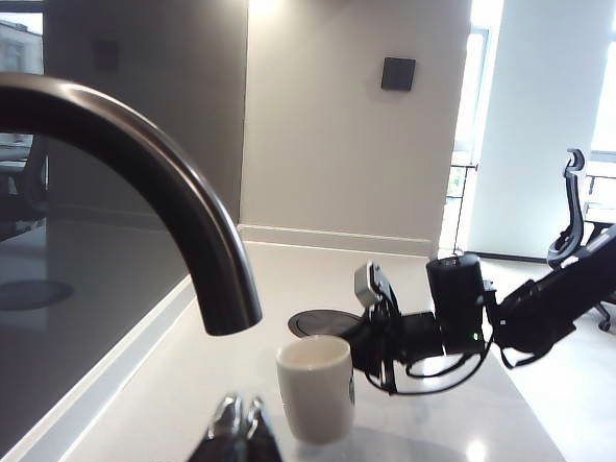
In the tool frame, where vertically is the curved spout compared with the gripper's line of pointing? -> up: 3.7 cm
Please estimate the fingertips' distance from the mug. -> approximately 43.1 cm
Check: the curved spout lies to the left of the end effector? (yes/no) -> yes
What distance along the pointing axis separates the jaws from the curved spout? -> approximately 10.1 cm
